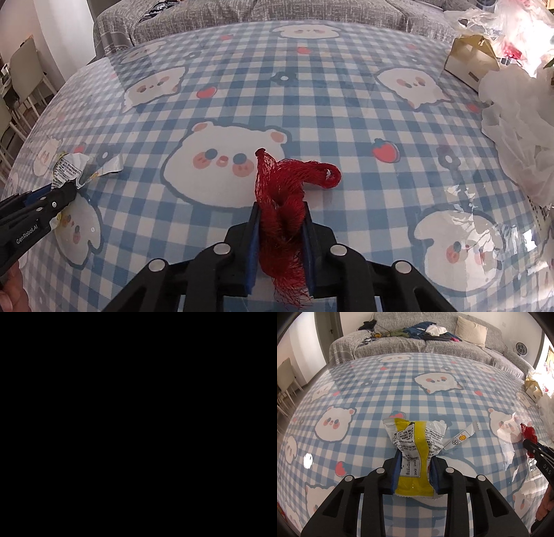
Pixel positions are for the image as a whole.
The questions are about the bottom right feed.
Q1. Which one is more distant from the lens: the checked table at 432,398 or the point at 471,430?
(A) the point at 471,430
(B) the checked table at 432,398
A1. (B)

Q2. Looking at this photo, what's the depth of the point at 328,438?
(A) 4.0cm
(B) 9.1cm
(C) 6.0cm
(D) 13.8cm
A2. (D)

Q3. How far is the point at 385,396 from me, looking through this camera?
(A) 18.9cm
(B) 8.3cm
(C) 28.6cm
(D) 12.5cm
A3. (A)

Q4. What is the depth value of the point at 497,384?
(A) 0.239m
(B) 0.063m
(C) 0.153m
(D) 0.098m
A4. (A)

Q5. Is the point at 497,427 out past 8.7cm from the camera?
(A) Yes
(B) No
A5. (A)

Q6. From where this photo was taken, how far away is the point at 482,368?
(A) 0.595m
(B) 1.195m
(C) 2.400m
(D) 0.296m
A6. (D)

